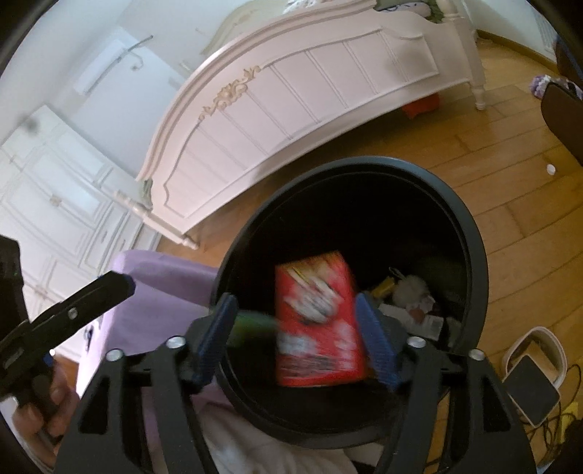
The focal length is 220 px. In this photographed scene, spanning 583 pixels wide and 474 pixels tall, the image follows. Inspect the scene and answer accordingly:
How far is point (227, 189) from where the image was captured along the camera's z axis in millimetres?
1115

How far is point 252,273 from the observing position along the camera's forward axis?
303mm

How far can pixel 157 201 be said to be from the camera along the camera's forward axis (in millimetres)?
1146

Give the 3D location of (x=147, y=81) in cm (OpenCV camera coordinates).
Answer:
(-190.6, -211.1, 188.6)

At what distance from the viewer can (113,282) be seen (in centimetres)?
9.7

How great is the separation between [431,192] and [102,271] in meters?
2.585

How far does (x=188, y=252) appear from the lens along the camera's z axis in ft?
5.133

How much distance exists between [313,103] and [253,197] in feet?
2.332

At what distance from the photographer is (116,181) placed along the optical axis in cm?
204.6

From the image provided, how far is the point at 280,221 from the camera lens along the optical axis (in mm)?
298

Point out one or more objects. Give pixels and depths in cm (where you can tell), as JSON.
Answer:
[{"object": "red carton", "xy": [319, 321]}, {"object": "black bin", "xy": [470, 233], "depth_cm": 11.7}]

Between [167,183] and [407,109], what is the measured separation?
1255mm

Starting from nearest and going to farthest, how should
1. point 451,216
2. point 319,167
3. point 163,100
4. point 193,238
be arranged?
point 451,216 → point 319,167 → point 193,238 → point 163,100

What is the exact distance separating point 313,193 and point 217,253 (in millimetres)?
1108

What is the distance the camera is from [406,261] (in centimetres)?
34.1

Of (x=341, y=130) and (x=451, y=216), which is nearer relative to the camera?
(x=451, y=216)

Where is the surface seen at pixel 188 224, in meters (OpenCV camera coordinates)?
(-0.680, -0.120, 1.348)

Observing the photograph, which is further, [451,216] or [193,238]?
[193,238]
